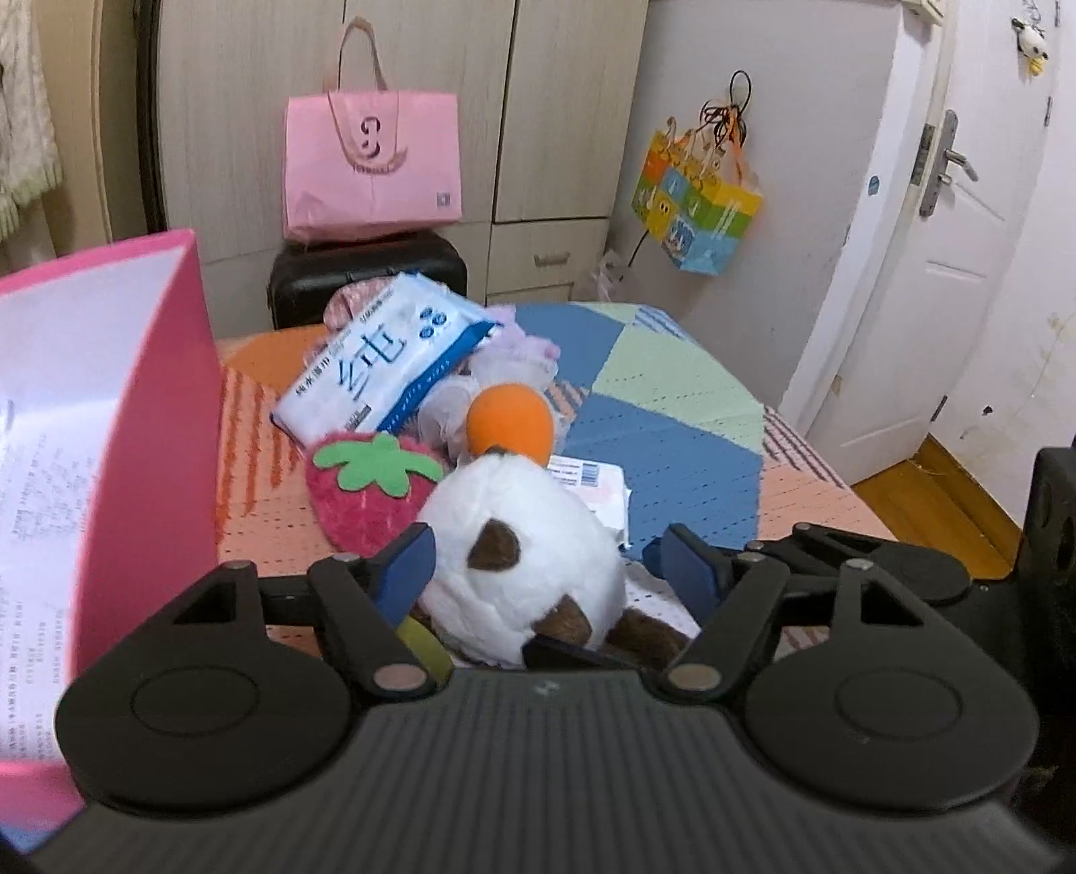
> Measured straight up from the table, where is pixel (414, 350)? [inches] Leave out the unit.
2.2
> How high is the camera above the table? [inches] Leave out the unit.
7.4
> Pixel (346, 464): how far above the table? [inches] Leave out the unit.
1.5
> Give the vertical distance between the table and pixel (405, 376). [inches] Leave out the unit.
1.9
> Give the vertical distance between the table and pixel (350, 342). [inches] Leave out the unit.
1.7
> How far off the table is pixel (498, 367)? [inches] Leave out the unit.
1.6
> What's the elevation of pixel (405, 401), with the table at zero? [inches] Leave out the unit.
1.5
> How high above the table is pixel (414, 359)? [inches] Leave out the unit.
2.1
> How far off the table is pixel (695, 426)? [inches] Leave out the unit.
0.0
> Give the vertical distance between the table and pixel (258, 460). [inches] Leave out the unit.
0.0
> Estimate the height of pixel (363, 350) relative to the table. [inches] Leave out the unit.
1.8
